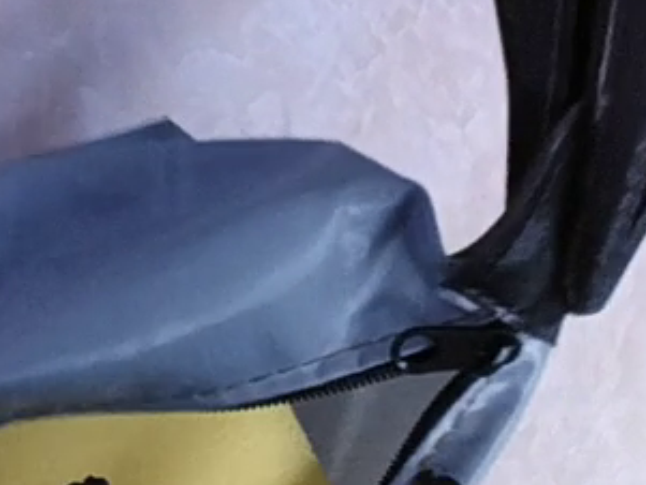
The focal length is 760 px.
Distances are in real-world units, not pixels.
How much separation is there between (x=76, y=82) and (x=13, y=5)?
0.102ft

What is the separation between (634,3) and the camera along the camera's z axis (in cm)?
9.4

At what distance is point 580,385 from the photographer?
0.955ft

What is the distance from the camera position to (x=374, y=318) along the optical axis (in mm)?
119

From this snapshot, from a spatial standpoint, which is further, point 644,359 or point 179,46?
point 644,359

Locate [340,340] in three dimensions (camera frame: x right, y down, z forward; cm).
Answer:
(0.3, 1.6, 12.1)

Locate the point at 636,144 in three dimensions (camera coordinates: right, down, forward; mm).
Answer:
(44, -13, 101)

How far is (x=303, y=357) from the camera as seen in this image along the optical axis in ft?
0.40

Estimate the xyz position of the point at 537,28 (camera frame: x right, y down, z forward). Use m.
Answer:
(0.032, -0.030, 0.104)

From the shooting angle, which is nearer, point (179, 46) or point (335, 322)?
point (335, 322)

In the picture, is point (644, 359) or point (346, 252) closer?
point (346, 252)

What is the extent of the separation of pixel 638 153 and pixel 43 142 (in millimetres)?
163

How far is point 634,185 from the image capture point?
104 mm

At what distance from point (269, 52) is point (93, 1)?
0.201ft

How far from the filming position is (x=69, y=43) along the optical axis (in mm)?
213

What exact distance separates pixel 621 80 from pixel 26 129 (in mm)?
164

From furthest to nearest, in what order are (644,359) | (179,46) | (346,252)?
1. (644,359)
2. (179,46)
3. (346,252)

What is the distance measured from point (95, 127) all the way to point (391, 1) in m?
0.13

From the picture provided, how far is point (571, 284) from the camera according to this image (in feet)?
0.38

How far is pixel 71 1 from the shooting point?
215 mm

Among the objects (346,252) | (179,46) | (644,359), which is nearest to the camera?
(346,252)

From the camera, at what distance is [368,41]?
0.27m
